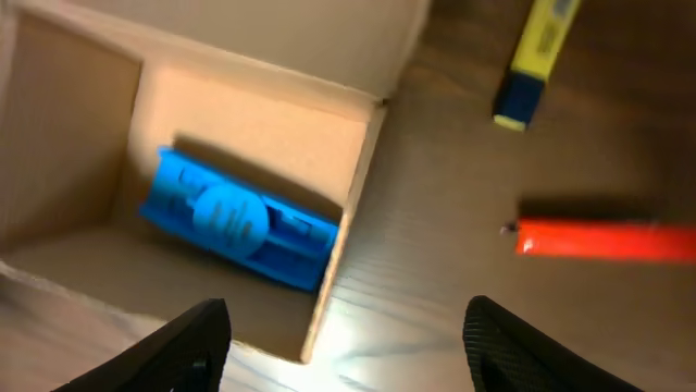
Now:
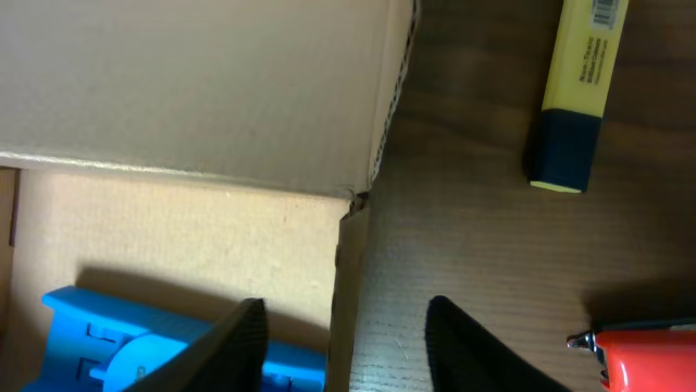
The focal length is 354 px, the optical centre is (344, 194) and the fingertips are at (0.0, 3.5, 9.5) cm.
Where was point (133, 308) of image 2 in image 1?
[214, 167]
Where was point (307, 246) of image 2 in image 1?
[334, 149]
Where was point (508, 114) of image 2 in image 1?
[488, 72]
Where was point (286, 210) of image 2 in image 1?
[324, 121]
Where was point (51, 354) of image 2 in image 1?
[155, 188]
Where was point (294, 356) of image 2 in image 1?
[316, 215]
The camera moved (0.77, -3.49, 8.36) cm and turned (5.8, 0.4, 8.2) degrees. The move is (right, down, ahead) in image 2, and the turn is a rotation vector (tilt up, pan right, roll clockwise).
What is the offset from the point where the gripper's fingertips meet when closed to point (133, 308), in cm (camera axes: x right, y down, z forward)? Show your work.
Match in image 1: (214, 167)
Lens distortion: small
With the camera's turn undone = (214, 167) rotated by (-5.8, -0.4, -8.2) degrees = (211, 222)
Shift in y = 222 − 308 = -86 px
Pixels from centre = 222 − 194 = 28 px
Depth = (focal length × move down − pixels from centre × move ahead) ÷ shift = (354 × (-3.49) − 28 × 8.36) ÷ (-86) = (-1235.46 − 234.08) ÷ (-86) = -1469.54 ÷ (-86) = 17.1 cm
Right of the camera = (x − centre x) × depth ÷ focal length = (133 − 344) × 17.1 ÷ 354 = -10.2 cm
Down from the camera = (y − centre y) × depth ÷ focal length = (308 − 194) × 17.1 ÷ 354 = 5.5 cm
Offset = (right, down, depth) − fingertips = (-10.2, 5.5, 17.1) − (0.0, 3.5, 9.5) = (-10.2, 2.0, 7.6) cm
Would closing now pinch that exact spot? no
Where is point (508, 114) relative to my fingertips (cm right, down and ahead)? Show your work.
Match in image 1: (488, 72)
Lens distortion: small
With the camera's turn undone = (488, 72) rotated by (-5.8, -0.4, -8.2) degrees = (465, 93)
Shift in x = 465 − 508 = -43 px
Pixels from centre = 465 − 344 = 121 px
Depth = (focal length × move right − pixels from centre × move ahead) ÷ shift = (354 × 0.77 − 121 × 8.36) ÷ (-43) = (272.58 − 1011.56) ÷ (-43) = -738.98 ÷ (-43) = 17.2 cm
Right of the camera = (x − centre x) × depth ÷ focal length = (508 − 344) × 17.2 ÷ 354 = 8.0 cm
Down from the camera = (y − centre y) × depth ÷ focal length = (114 − 194) × 17.2 ÷ 354 = -3.9 cm
Offset = (right, down, depth) − fingertips = (8.0, -3.9, 17.2) − (0.0, 3.5, 9.5) = (8.0, -7.4, 7.7) cm
Would closing now pinch that exact spot? no
